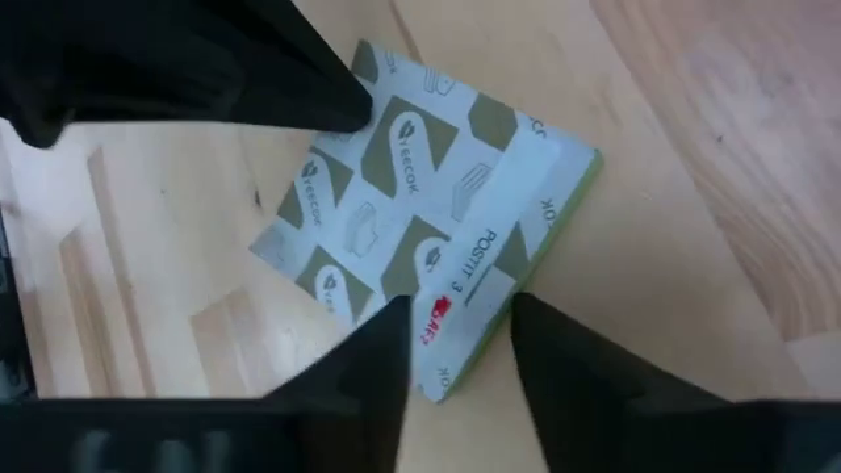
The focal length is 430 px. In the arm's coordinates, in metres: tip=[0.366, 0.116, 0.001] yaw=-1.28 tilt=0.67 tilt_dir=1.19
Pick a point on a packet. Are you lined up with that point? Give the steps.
Packet: at (421, 224)
Where the gripper would land, going straight down: (464, 309)
Error right in the picture ≈ -0.013 m
Error up in the picture ≈ 0.024 m
Picture right, in the arm's axes = (cos(yaw), sin(yaw)) = (cos(-1.28), sin(-1.28)) = (0.287, -0.958)
Picture up, in the arm's axes = (-sin(yaw), cos(yaw)) = (0.958, 0.287)
Move = error right × picture right + error up × picture up = -0.013 × (0.287, -0.958) + 0.024 × (0.958, 0.287) = (0.019, 0.019) m
Goal = tip + move = (0.366, 0.116) + (0.019, 0.019) = (0.385, 0.135) m
Distance to move = √(0.019² + 0.019²) = 0.027 m
Lined up (within 0.02 m)? 0.027 ≥ 0.02, so no
